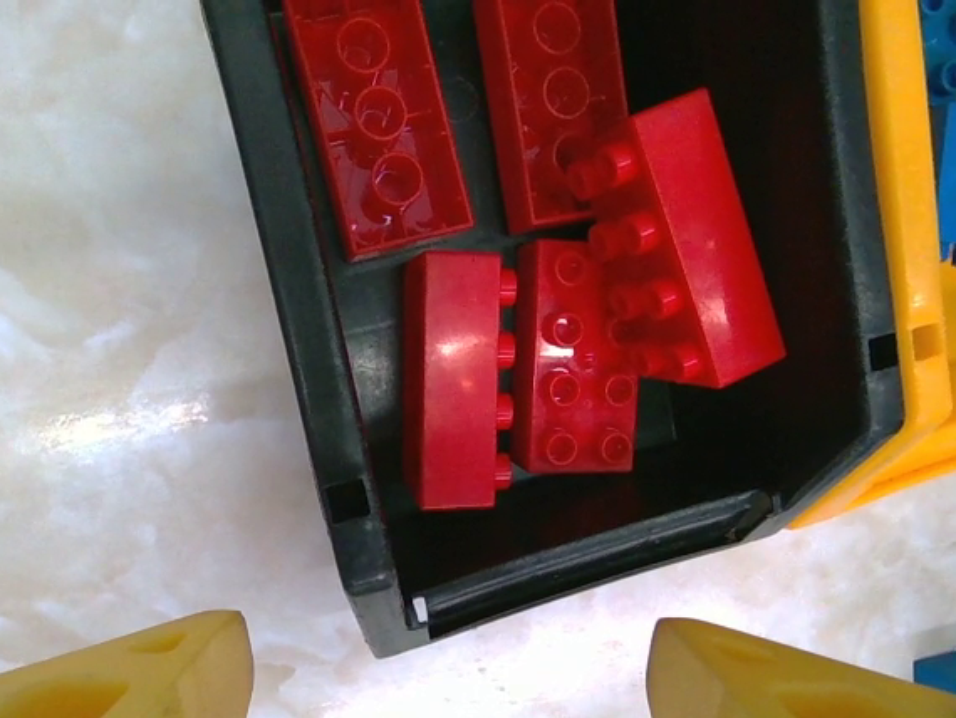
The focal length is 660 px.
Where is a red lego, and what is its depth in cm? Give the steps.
Pixel: (364, 59)
Edge pixels: (314, 131), (441, 100)
Apparent size = √((441 - 314)² + (131 - 100)²) = 131 px
True size ≈ 3.2 cm
Distance from the camera = focal length · true size / apparent size = 660 · 3.2 / 131 = 16.1 cm
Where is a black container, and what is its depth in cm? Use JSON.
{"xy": [730, 462], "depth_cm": 18.5}
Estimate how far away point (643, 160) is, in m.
0.141
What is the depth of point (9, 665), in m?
0.180
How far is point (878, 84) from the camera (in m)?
0.127
